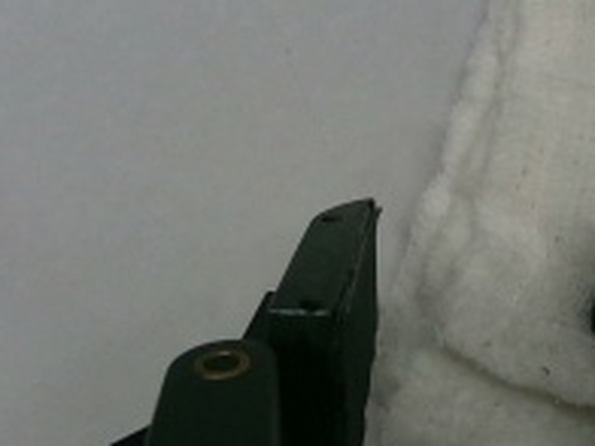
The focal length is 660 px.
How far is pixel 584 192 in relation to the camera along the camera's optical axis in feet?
0.343

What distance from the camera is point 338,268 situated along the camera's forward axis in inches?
3.14

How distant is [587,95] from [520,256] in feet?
0.117

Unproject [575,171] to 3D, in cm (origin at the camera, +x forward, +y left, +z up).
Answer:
(10.7, -4.7, 0.9)

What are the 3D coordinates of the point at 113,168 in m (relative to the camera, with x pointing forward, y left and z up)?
(0.147, 0.037, 0.011)

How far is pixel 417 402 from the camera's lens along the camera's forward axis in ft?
0.331

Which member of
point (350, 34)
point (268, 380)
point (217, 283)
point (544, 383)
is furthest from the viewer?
point (350, 34)

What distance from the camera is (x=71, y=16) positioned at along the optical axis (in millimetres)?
171

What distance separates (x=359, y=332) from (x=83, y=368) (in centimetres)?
6.5

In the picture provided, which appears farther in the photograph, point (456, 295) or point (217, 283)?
point (217, 283)

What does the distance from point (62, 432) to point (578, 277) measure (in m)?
0.090

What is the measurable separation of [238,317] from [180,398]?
2.31 inches

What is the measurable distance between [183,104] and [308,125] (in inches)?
1.13

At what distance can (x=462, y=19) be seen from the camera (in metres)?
0.148

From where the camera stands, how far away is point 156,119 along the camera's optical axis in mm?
151

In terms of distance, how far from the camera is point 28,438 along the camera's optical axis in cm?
12.2

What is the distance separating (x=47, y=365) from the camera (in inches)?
5.05

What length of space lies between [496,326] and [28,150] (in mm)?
107

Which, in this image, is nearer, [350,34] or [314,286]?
[314,286]

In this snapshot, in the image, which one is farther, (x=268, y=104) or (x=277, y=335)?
(x=268, y=104)

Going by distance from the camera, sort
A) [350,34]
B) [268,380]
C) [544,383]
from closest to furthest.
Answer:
1. [268,380]
2. [544,383]
3. [350,34]

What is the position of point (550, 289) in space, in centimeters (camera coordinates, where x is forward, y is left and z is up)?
(9.8, -4.0, -1.1)

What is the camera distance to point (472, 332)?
0.325 ft
